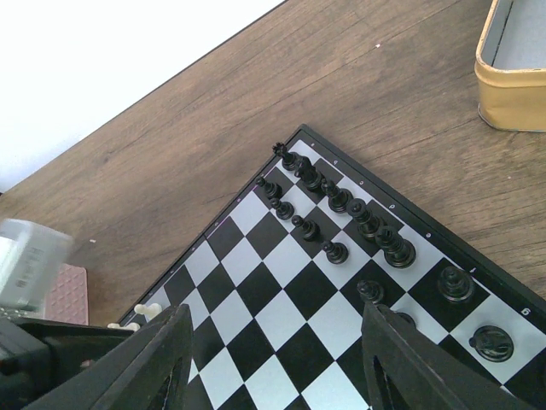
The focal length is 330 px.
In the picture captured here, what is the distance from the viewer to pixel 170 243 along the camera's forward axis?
36.8 cm

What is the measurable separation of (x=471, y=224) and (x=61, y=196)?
0.602m

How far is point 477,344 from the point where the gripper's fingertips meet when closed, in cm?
13.6

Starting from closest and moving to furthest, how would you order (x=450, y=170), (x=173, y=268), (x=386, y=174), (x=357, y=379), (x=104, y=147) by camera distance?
(x=357, y=379) < (x=450, y=170) < (x=386, y=174) < (x=173, y=268) < (x=104, y=147)

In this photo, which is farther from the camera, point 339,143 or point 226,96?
point 226,96

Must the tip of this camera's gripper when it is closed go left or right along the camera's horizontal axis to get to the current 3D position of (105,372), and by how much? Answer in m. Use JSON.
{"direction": "left", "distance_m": 0.031}

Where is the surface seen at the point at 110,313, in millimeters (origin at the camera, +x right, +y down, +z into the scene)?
(-182, 122, 374)

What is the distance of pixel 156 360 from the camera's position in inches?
2.85

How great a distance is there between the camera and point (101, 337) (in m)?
0.202

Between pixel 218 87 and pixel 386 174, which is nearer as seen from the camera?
pixel 386 174

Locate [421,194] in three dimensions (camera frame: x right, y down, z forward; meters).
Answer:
(0.110, -0.008, 0.243)

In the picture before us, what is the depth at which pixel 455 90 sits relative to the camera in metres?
0.262

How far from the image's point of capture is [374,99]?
30.0 cm

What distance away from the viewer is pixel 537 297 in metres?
0.173

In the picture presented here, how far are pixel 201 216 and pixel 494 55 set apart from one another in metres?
0.294

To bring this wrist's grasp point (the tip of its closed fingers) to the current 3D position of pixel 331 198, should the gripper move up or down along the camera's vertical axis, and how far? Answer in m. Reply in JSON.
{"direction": "up", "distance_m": 0.039}

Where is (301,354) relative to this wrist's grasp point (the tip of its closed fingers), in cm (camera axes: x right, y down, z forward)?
(1.9, 6.7, 13.0)

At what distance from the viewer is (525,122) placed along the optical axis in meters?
0.215

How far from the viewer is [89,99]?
1.895ft

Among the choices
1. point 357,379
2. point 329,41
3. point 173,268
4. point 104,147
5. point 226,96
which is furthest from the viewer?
point 104,147

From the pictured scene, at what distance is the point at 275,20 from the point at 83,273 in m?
0.415

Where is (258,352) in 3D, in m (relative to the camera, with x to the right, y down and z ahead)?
(-0.009, 0.108, 0.242)

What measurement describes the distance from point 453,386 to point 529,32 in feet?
0.984

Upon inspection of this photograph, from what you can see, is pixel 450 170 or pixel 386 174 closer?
pixel 450 170

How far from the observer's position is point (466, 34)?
0.910ft

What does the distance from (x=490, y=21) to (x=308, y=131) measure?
15.0 cm

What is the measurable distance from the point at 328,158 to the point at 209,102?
22.8 centimetres
